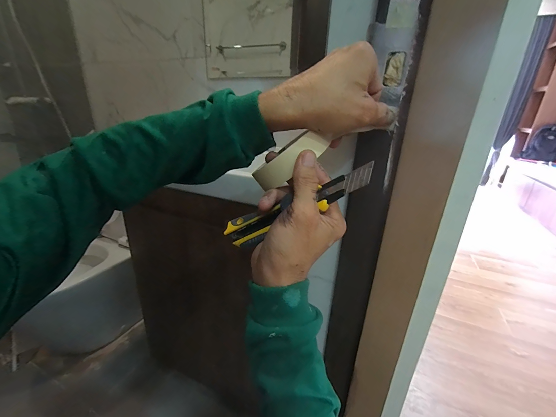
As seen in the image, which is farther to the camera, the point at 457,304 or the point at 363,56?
the point at 457,304

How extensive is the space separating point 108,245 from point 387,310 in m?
1.20

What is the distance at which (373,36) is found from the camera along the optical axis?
26.3 cm

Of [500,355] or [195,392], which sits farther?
[500,355]

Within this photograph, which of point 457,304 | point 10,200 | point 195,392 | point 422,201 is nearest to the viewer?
point 10,200

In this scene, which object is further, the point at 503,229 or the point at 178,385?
the point at 503,229

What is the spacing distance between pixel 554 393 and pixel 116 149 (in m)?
1.59

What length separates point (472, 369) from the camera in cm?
104.8

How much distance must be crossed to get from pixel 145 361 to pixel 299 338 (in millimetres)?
1096

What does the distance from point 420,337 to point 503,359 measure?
3.753 feet

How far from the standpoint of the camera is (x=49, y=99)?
1.48 meters

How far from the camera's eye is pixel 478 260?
1.78m

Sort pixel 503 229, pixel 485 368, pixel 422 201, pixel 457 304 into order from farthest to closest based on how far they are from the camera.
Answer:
pixel 503 229 > pixel 457 304 > pixel 485 368 > pixel 422 201

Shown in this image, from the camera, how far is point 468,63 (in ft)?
0.76

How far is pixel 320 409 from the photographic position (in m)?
0.21

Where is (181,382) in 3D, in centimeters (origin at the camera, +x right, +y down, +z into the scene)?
(-36.9, 66.5, 95.5)

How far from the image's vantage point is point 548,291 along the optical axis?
1.53 meters

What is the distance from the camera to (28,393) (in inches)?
35.46

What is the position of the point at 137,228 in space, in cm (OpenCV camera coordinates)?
(-45.9, 6.6, 81.9)

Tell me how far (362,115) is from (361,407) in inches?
18.67

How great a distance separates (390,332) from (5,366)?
1.54m

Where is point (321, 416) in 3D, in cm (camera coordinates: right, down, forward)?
(3.6, 17.2, 20.6)

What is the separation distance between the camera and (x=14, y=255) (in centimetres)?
19.7
